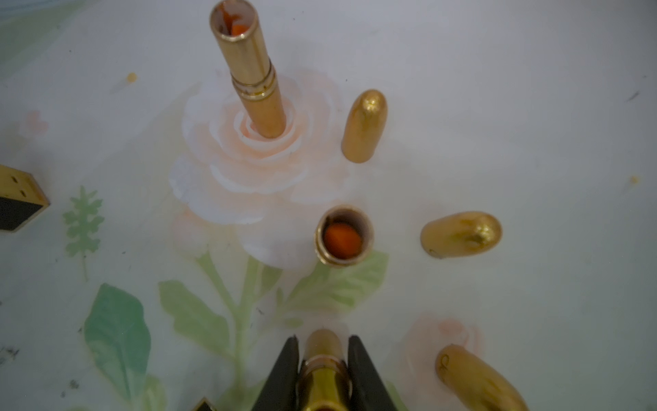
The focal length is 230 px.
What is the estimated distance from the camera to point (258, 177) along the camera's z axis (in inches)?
5.02

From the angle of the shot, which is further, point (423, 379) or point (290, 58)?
point (290, 58)

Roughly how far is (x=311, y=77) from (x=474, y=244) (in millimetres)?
120

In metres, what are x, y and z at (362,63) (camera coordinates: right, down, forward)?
(0.025, -0.086, 0.140)

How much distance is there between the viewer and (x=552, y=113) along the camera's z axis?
137 millimetres

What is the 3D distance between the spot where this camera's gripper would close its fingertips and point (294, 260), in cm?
4.1

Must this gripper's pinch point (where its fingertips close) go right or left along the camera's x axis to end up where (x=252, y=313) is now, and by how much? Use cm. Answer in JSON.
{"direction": "left", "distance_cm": 3.6}

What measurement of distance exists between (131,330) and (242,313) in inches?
2.18

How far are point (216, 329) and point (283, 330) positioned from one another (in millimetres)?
34

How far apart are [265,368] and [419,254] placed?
0.095 m

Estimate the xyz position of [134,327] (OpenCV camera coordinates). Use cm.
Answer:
(-9.4, 5.2, 11.5)

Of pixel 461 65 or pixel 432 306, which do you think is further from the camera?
pixel 461 65

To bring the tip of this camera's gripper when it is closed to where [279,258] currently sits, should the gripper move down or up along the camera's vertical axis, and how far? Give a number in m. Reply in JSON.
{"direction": "up", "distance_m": 0.029}

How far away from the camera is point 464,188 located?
5.06 inches

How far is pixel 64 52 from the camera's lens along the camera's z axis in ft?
0.456

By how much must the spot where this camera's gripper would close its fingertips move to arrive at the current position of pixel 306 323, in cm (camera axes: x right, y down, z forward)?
(-0.9, 0.0, 2.1)

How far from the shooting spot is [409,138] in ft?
0.435

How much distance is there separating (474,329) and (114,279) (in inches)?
7.33

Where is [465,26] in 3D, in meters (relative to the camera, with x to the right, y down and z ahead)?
(0.090, -0.111, 0.145)

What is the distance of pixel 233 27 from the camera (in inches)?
3.08

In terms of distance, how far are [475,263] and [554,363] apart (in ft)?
0.189

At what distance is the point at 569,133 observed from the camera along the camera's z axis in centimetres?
13.5

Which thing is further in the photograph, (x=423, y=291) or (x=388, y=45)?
(x=388, y=45)

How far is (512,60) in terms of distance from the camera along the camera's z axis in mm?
142

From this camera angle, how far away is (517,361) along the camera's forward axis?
11.4 centimetres
